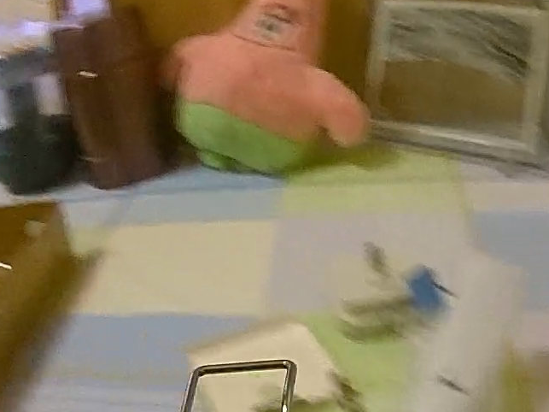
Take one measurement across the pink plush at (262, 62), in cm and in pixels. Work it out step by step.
Real size ≈ 15.6 cm
Edge pixels: (176, 88), (320, 45)
Size in the image = √((320 - 176)² + (88 - 45)²) = 150 px
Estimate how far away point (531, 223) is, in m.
0.51
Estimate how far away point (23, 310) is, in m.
0.46
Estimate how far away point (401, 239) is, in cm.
51.2
